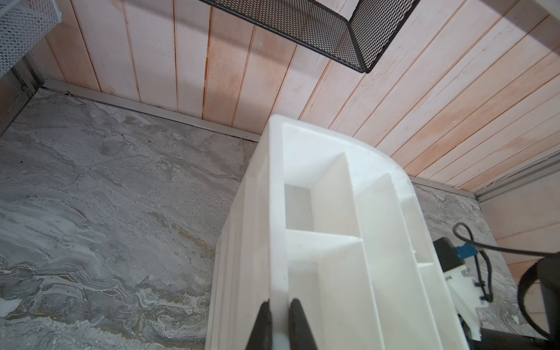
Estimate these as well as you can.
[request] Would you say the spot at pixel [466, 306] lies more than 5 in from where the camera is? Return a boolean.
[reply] True
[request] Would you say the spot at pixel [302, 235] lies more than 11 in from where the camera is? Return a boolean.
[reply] False
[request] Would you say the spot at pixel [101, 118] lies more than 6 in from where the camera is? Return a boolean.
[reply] True
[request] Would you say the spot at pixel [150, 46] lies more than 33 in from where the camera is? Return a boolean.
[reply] False
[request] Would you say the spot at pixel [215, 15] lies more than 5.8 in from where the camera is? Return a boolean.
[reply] True
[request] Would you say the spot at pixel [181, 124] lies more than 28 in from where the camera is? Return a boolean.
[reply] False
